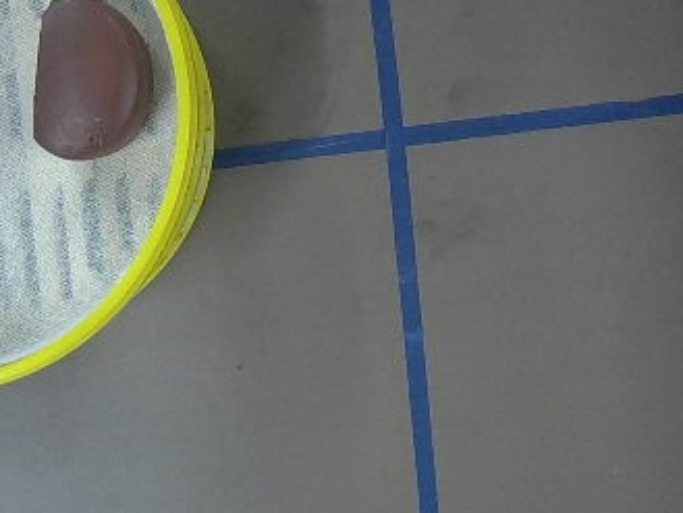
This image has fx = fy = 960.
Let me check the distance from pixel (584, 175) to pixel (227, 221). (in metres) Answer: 0.184 meters
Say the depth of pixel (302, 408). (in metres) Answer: 0.504 meters
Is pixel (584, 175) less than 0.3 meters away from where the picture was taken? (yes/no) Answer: no
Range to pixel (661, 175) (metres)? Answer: 0.505 meters
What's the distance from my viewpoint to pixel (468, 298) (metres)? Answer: 0.504 meters
